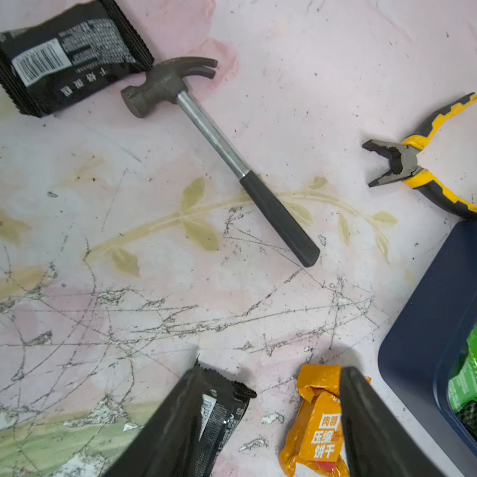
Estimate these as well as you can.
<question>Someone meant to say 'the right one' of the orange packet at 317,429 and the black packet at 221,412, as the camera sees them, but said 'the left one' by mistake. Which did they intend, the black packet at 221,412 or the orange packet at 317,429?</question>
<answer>the orange packet</answer>
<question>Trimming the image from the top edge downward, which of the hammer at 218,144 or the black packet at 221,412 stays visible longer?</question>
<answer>the black packet</answer>
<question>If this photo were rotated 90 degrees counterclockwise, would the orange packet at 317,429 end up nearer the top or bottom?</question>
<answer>top</answer>
